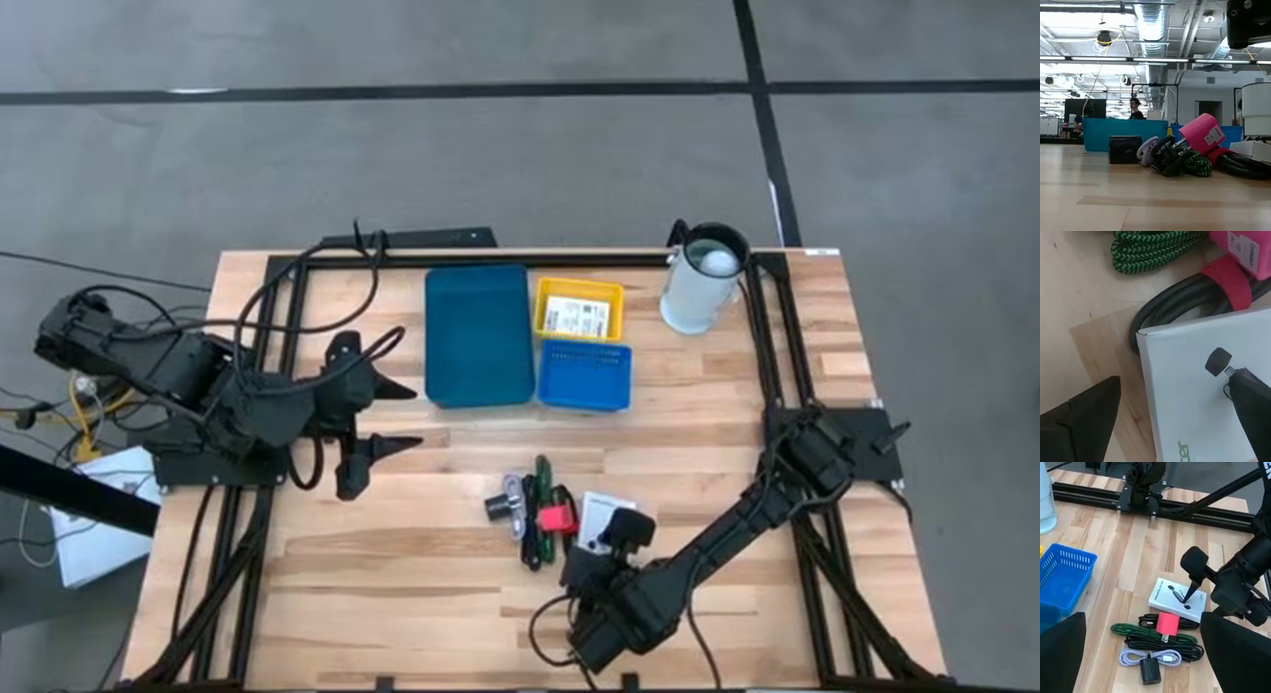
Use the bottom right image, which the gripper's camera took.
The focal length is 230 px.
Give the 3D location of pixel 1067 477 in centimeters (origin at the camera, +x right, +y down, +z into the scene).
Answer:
(-31.2, -35.3, 78.0)

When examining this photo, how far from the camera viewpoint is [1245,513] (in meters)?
0.77

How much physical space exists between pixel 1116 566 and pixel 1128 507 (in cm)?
22.2

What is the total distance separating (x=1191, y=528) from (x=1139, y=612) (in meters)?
0.34

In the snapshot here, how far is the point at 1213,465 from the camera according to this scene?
9.467ft

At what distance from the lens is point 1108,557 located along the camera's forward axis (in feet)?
1.91

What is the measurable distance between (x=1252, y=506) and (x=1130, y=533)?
1985 millimetres

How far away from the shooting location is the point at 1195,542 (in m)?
0.67

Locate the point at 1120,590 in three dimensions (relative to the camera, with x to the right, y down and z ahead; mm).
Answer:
(-81, 29, 525)

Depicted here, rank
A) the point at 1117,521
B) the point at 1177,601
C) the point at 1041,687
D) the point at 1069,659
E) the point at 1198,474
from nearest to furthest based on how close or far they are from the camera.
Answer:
the point at 1041,687, the point at 1069,659, the point at 1177,601, the point at 1117,521, the point at 1198,474

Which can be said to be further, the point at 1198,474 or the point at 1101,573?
the point at 1198,474

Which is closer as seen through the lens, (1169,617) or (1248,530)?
(1169,617)

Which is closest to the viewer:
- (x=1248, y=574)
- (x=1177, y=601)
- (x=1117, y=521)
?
(x=1248, y=574)

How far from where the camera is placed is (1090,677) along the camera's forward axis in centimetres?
39.3

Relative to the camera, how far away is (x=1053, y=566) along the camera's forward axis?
514 mm

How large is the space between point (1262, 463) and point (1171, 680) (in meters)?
0.38

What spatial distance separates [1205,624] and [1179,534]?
1.973 ft

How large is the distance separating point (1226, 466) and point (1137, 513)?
2.64 meters

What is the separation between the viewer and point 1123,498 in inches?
28.08

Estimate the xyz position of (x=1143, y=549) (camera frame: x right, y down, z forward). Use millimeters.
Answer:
(-34, -76, 622)

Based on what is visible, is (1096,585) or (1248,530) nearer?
(1096,585)

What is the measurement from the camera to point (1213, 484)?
2.58 meters

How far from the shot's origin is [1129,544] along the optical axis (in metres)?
0.62
